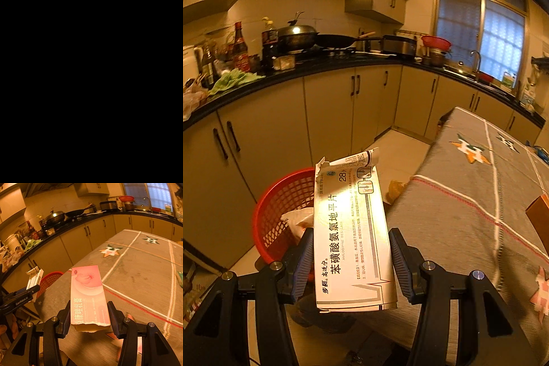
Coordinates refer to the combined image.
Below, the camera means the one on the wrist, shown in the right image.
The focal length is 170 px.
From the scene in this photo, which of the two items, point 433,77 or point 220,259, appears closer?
point 220,259

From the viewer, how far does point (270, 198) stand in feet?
0.870

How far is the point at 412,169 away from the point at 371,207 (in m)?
1.293

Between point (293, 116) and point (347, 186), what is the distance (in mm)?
676

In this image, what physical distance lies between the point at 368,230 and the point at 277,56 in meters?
0.820

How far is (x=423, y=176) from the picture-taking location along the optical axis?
23.2cm

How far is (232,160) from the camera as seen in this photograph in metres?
0.494

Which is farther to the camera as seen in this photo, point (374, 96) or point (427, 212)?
point (374, 96)

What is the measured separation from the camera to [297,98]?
63.2 centimetres

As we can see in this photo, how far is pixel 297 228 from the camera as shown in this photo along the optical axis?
0.270 meters

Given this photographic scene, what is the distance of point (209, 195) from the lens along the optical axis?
446mm

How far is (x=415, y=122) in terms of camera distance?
158.5cm

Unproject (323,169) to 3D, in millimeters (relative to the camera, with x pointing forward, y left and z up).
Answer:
(131, 33, 10)

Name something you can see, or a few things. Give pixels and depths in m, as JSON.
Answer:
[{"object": "red trash basket", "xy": [278, 213], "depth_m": 0.291}, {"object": "torn white medicine box", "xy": [351, 234], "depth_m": 0.108}]

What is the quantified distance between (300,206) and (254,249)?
71.2 centimetres

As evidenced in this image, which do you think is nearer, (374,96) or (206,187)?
(206,187)

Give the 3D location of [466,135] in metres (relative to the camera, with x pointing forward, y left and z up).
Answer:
(0.367, -0.251, 0.119)

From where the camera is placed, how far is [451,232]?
6.77 inches
